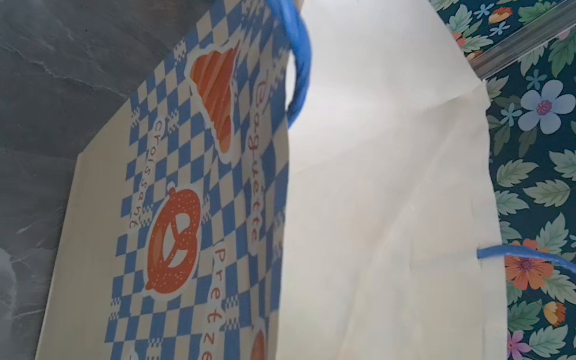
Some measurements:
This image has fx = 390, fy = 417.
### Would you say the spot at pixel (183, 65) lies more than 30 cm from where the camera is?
No

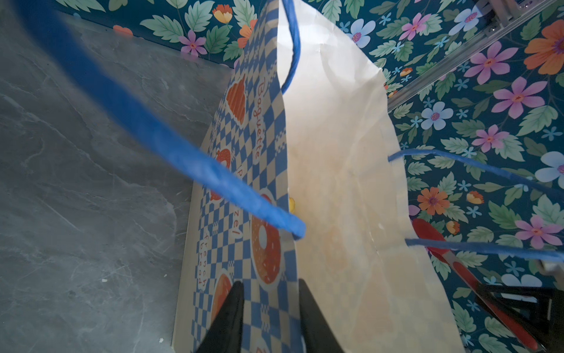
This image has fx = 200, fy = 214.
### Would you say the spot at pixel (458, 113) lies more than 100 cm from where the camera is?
No

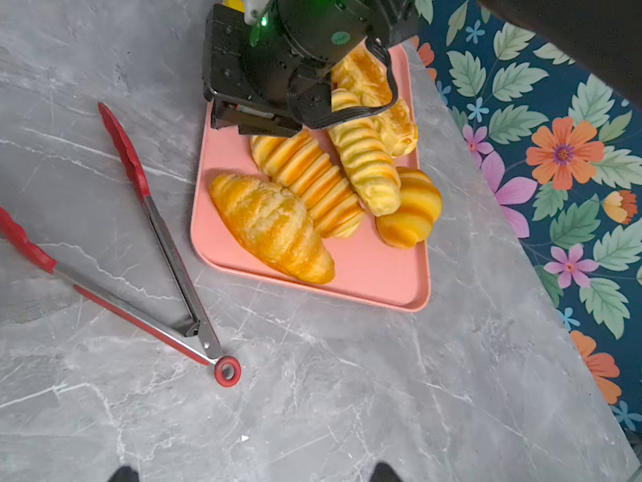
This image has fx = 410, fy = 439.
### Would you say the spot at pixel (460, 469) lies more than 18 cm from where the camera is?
Yes

